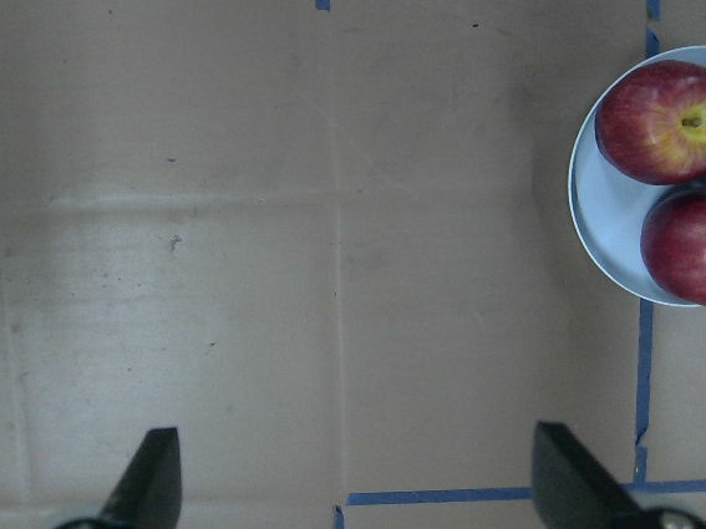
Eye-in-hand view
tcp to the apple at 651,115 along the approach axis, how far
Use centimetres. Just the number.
20.3
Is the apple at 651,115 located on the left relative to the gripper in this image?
No.
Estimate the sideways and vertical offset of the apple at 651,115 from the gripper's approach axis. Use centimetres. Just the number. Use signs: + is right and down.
[19.7, -11.1]
